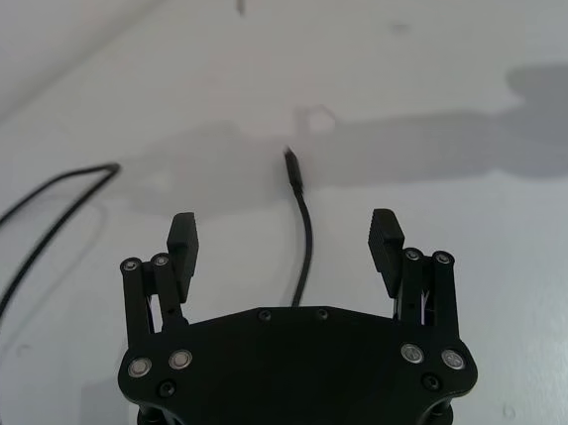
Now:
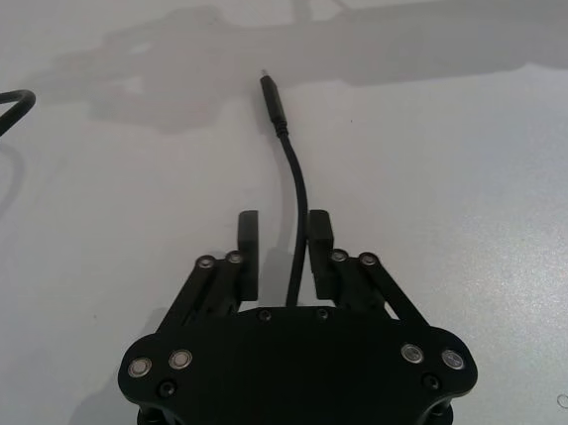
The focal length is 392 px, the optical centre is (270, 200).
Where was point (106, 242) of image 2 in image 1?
hidden
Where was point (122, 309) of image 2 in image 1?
hidden
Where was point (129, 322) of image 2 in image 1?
hidden
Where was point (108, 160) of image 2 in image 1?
hidden
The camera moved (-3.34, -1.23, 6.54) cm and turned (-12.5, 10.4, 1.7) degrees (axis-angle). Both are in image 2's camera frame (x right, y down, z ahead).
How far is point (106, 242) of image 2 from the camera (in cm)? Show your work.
Same point in image 1: hidden, so can't triangulate
Depth: about 22.0 cm
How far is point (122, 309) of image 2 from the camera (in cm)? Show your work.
Same point in image 1: hidden, so can't triangulate
Depth: about 20.1 cm
